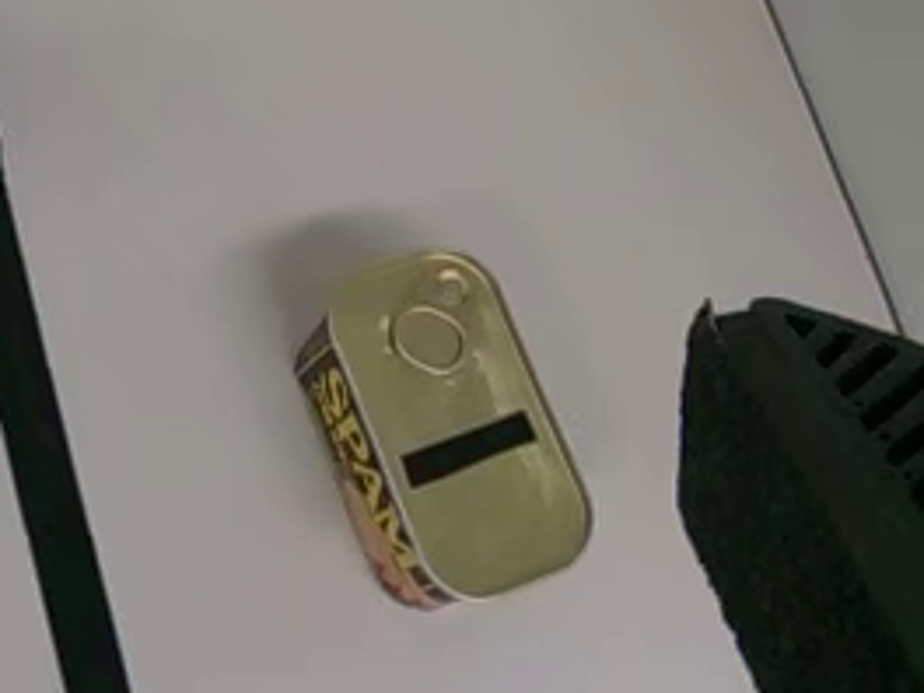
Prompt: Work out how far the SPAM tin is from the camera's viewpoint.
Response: about 389 mm

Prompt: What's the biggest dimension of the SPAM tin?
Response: about 101 mm

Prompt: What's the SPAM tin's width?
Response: about 65 mm

